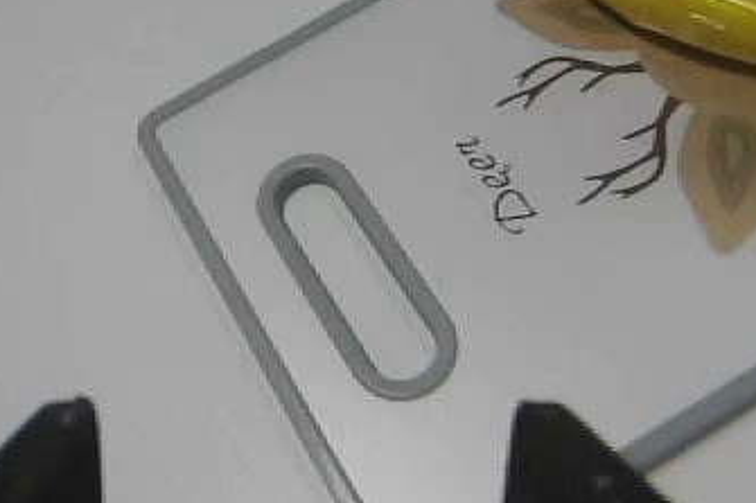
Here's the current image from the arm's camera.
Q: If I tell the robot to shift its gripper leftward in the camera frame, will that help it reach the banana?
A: No.
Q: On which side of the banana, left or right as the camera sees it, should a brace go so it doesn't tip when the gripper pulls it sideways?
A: Left.
